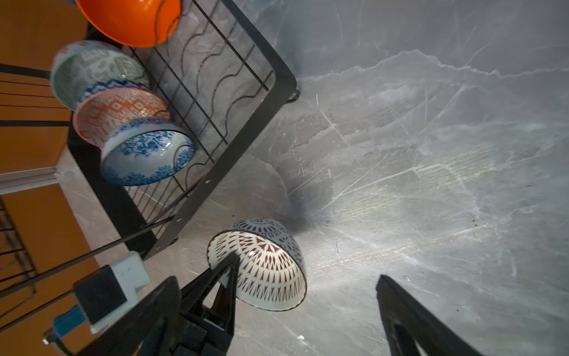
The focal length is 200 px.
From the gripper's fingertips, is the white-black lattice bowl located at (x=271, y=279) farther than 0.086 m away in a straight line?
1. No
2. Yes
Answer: 2
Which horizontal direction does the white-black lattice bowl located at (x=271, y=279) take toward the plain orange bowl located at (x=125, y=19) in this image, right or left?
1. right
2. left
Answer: 2
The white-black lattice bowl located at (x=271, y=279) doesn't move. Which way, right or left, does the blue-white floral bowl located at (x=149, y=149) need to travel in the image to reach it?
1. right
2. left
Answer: 1
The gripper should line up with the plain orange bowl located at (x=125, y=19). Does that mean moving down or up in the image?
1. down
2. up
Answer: 2
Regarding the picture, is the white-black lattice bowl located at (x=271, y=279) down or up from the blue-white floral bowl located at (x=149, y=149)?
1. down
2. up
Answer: 1
